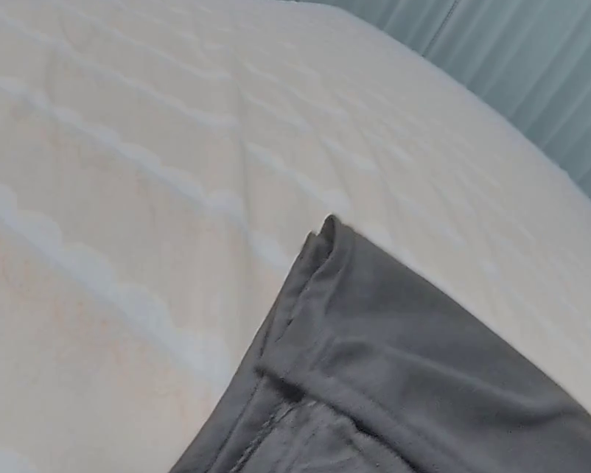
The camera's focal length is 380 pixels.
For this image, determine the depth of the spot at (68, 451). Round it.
approximately 9 centimeters
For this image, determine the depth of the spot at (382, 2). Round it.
approximately 145 centimeters
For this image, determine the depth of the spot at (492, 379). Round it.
approximately 20 centimeters
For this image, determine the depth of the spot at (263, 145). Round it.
approximately 27 centimeters
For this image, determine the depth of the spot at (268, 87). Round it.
approximately 36 centimeters
